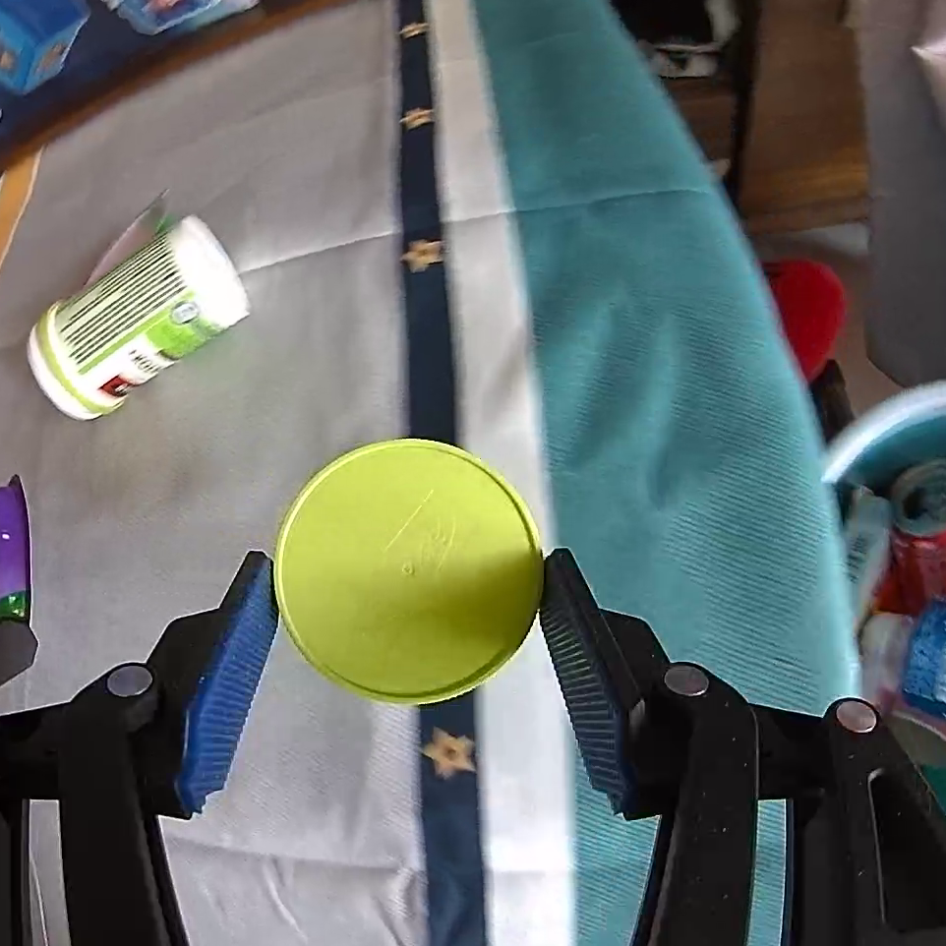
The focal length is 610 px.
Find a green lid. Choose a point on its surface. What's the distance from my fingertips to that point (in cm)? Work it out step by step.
Where the fingertips would meet: at (414, 582), depth ≈ 12.9 cm
Green lid: at (409, 561), depth ≈ 11.7 cm
Ahead = object depth - fingertip depth = 11.7 - 12.9 = -1.2 cm
Right of the fingertips ≈ -0.1 cm
Down from the fingertips ≈ -0.8 cm
Straight-line distance = sqrt(ahead^2 + right^2 + down^2) = sqrt((-1.2)^2 + (-0.1)^2 + (-0.8)^2) = 1.4 cm
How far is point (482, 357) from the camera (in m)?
0.212
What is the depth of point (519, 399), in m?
0.202
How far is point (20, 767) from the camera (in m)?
0.061
